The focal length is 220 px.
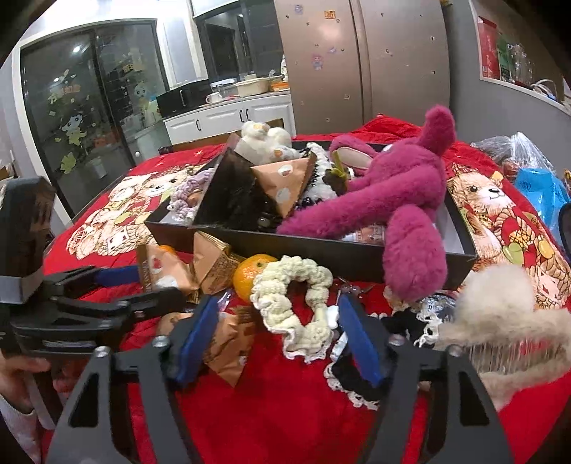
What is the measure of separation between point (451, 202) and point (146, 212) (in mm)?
410

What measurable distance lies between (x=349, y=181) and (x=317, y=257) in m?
0.093

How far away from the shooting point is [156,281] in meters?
0.150

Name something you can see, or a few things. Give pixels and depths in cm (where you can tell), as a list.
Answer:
- fluffy beige hair clip (500, 339)
- black lace-edged scrunchie (360, 382)
- cream scrunchie (296, 303)
- magenta plush bear (393, 193): 12.9 cm

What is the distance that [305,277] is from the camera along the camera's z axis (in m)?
0.144

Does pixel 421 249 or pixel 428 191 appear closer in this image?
pixel 421 249

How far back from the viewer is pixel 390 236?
0.108m

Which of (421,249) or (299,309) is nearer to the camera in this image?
(421,249)

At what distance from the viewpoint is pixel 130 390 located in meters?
0.109

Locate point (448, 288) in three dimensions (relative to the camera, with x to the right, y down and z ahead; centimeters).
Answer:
(13.5, 4.0, 13.3)

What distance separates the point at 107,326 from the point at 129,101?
7.295ft

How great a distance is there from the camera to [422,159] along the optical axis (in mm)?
140

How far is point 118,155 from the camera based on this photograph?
145.5 cm

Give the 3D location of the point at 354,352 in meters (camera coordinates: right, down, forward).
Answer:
(0.033, 0.050, 0.084)

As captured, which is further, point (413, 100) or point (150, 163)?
point (413, 100)

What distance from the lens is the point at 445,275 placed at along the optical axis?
8.6cm

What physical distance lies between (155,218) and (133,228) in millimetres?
94

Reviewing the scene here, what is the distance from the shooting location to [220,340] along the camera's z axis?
0.353ft
